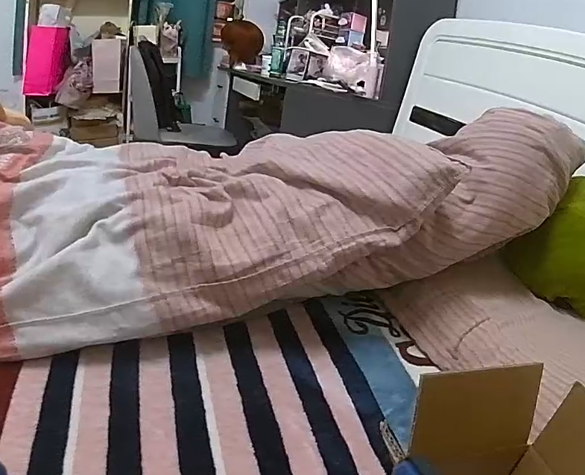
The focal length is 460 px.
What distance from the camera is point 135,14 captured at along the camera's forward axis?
7.822 feet

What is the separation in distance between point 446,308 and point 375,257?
12.7 cm

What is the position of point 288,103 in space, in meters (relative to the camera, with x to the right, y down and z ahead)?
(0.001, -0.439, 1.461)

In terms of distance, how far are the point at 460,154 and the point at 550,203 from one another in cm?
16.3

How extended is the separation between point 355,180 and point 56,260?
371 millimetres

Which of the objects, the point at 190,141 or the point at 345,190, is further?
the point at 190,141

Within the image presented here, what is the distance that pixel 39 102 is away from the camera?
227.2 centimetres

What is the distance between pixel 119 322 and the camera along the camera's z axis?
46.5 centimetres

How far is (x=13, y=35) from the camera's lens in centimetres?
226.7

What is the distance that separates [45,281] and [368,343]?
1.373ft

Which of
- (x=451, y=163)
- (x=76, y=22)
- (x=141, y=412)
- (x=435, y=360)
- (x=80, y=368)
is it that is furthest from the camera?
(x=76, y=22)

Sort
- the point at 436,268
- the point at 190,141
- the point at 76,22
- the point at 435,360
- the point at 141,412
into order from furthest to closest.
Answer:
the point at 76,22
the point at 190,141
the point at 436,268
the point at 435,360
the point at 141,412

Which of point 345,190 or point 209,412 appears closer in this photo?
point 209,412

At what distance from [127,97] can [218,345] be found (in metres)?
2.134

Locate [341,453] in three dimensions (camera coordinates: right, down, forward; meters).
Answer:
(0.055, 0.207, 0.413)

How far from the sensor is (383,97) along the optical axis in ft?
4.946

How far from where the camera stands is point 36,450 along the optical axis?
32.3 centimetres

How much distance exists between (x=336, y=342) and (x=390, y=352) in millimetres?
76

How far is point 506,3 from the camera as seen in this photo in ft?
3.931

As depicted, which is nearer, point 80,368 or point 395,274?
point 80,368

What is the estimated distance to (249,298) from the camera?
0.524 metres

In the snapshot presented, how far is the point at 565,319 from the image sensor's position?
2.047 ft

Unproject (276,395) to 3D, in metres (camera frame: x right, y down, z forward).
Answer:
(-0.014, 0.171, 0.476)
